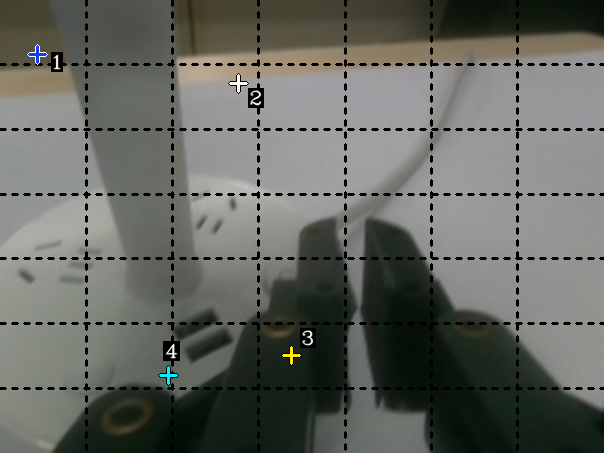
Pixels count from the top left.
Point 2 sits 317 millimeters from the camera.
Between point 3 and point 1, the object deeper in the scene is point 1.
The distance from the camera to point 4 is 116 millimeters.
